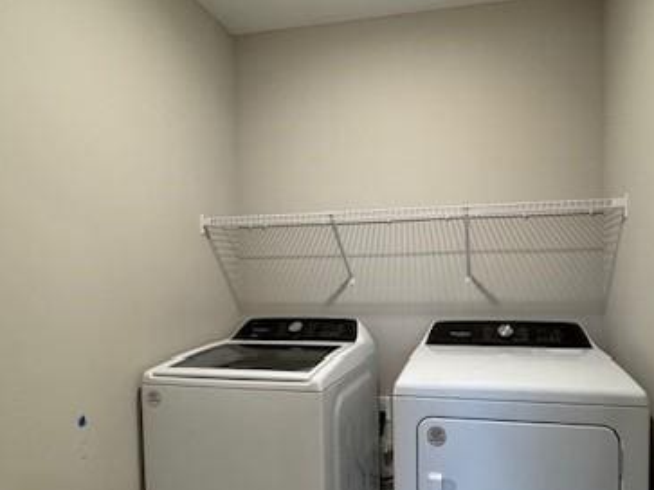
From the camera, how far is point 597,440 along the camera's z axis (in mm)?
1153

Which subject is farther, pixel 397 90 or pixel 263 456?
pixel 397 90

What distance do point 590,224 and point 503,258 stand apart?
0.42 meters

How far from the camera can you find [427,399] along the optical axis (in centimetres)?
133

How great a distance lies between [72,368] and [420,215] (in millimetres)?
1492

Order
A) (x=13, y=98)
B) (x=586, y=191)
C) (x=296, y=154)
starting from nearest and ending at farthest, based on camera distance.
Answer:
1. (x=13, y=98)
2. (x=586, y=191)
3. (x=296, y=154)

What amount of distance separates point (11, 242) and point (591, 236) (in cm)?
216

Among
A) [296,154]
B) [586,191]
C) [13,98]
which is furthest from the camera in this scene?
[296,154]

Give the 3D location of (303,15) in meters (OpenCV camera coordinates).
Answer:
(-0.08, -1.11, 2.33)

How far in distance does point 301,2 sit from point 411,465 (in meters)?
2.07

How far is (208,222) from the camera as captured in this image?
7.21 ft

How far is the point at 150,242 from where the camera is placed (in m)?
1.85

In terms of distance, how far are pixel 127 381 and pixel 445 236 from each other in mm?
1486

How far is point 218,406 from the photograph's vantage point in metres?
1.58

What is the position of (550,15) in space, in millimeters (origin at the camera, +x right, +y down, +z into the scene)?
(1051, -1051, 2028)

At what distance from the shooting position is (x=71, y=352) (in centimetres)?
149

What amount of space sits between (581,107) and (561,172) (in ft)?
1.00

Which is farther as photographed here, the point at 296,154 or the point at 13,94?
the point at 296,154

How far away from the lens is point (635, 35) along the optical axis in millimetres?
1520

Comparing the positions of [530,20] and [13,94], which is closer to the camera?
[13,94]

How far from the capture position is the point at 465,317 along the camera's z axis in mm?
2086

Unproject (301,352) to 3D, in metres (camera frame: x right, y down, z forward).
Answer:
(-0.09, 0.47, 1.90)

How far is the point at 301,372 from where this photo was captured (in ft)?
5.16
